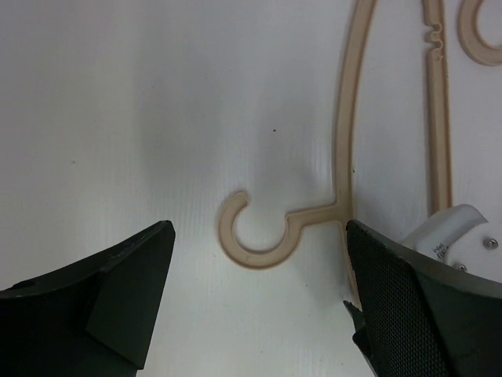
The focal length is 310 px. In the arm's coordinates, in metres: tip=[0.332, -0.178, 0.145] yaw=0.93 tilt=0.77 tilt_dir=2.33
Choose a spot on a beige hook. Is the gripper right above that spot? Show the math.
Beige hook: pixel (478, 50)
Going straight down, the gripper lands at: (235, 194)
Error right in the picture ≈ 0.226 m
Error up in the picture ≈ 0.131 m
Picture right, in the arm's axes = (cos(yaw), sin(yaw)) = (cos(0.93), sin(0.93)) = (0.598, 0.802)
Picture up, in the arm's axes = (-sin(yaw), cos(yaw)) = (-0.802, 0.598)
Move = error right · picture right + error up · picture up = 0.226 · (0.598, 0.802) + 0.131 · (-0.802, 0.598) = (0.030, 0.260) m
New position = tip + move = (0.332, -0.178) + (0.030, 0.260) = (0.362, 0.082) m
Length of the move = √(0.030² + 0.260²) = 0.262 m
Lined up (within 0.02 m)? 0.262 ≥ 0.02, so no
